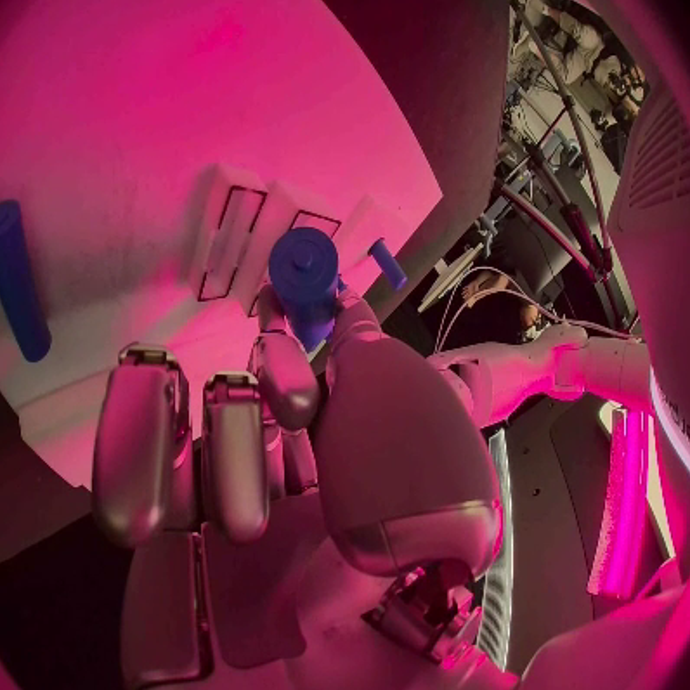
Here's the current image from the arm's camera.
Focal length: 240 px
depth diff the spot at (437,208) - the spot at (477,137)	9.4 cm.
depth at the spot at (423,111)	13.7 cm.
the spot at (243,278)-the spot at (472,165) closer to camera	The spot at (243,278).
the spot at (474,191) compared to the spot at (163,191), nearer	The spot at (163,191).
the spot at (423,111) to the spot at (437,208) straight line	19.5 cm.
